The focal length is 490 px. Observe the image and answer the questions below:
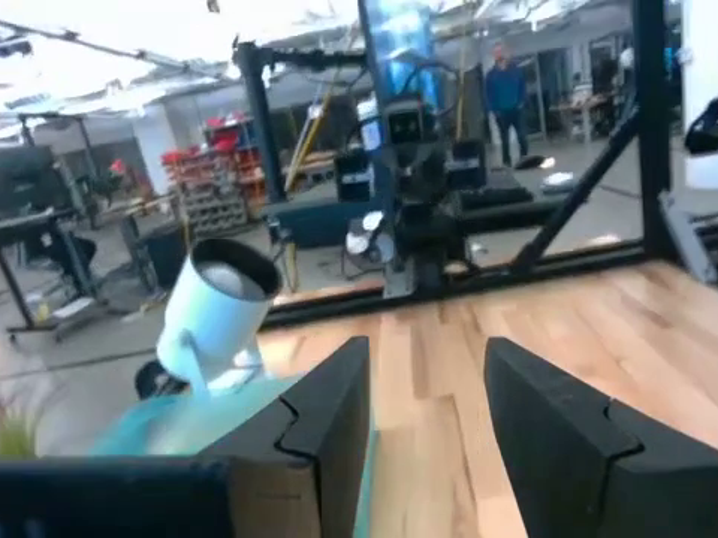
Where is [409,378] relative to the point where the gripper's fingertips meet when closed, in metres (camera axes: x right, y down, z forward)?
(0.032, 0.084, 0.349)

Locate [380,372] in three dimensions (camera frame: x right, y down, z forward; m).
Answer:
(0.022, 0.102, 0.475)

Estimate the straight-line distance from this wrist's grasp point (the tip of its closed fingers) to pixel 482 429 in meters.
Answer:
0.30

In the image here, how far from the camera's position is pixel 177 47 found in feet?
10.05

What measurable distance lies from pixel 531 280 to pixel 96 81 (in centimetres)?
362.7

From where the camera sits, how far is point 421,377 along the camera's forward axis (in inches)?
17.94

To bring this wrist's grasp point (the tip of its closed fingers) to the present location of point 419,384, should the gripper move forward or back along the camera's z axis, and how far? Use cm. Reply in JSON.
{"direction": "forward", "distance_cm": 33.5}

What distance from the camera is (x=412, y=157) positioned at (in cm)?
55.1

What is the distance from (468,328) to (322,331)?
0.571 feet

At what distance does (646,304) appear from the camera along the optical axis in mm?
482

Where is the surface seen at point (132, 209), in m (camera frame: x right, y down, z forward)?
(-1.633, -0.426, 3.586)

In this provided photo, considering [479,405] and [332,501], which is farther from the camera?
[479,405]

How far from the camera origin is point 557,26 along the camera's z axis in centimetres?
312.1

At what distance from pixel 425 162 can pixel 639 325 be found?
28.2cm

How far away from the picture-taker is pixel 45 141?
3482 millimetres

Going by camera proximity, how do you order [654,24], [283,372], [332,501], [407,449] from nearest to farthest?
[332,501], [407,449], [283,372], [654,24]

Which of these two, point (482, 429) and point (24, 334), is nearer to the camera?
point (482, 429)

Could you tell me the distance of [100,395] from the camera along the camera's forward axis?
6.996 feet

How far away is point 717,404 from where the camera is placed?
1.118 ft

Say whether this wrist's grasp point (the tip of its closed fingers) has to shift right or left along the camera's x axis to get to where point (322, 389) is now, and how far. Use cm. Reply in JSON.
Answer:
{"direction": "left", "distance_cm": 2.2}

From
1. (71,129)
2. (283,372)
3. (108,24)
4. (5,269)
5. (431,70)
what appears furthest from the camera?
(71,129)

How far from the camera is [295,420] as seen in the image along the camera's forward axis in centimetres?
6.7

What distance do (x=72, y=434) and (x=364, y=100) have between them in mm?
1917

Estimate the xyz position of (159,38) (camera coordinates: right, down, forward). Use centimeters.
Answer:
(-122.2, -141.9, 303.7)

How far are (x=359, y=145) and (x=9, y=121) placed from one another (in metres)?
3.80

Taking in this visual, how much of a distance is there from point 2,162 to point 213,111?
137.3cm
